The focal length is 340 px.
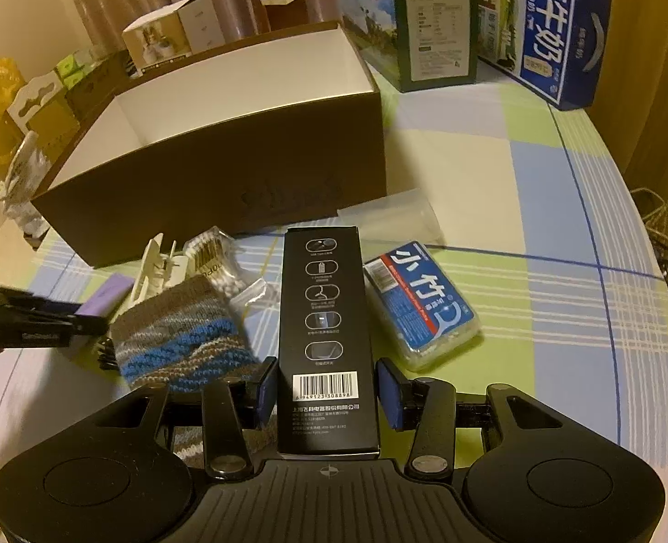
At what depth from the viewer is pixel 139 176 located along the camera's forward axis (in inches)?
9.70

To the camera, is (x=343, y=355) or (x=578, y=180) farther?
(x=578, y=180)

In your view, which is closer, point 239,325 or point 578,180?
point 239,325

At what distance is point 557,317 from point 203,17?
70.5 centimetres

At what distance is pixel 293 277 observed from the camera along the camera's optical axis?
0.496 ft

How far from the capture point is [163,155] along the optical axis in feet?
0.772

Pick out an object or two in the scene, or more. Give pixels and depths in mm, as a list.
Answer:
- brown box (219, 181): 266 mm
- black carton (327, 328): 134 mm

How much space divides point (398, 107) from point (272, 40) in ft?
0.623

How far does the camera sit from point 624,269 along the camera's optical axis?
23.3cm

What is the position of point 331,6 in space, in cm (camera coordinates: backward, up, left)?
(-109.3, 108.0, 0.7)

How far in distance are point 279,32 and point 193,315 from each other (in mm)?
368

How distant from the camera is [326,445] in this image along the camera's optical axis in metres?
0.106

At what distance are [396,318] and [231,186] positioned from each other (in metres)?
0.170

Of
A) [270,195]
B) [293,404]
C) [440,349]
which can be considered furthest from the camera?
[270,195]

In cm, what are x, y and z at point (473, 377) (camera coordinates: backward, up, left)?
(-21.2, -7.1, -9.5)

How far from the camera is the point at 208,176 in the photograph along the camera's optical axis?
25.9 cm

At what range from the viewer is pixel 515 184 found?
0.308 metres

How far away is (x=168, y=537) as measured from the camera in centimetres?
3.5
